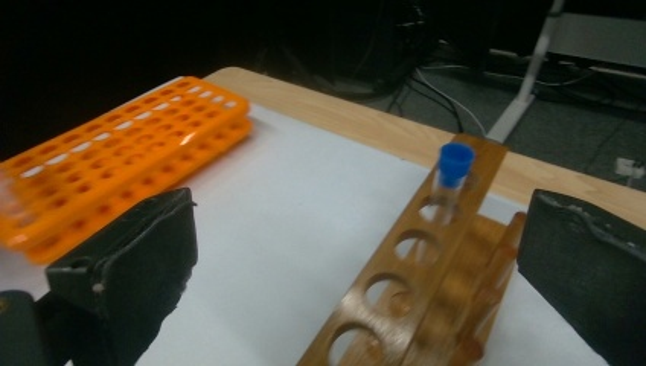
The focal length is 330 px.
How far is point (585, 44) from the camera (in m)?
1.246
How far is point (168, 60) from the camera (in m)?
1.143
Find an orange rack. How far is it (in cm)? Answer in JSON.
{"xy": [76, 179], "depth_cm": 29.7}
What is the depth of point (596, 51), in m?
1.237
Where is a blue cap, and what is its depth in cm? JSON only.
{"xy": [456, 153], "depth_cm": 16.4}
